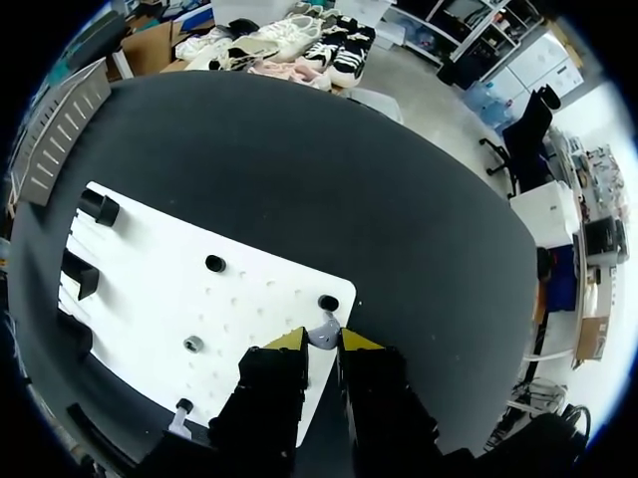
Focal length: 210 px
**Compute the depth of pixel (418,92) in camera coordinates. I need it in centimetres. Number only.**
138.1

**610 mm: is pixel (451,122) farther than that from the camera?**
Yes

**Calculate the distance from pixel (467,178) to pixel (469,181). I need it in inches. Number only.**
0.2

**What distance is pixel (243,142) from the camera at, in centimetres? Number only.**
15.7

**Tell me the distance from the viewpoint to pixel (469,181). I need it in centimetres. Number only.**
21.4

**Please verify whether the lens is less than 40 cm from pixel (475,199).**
Yes

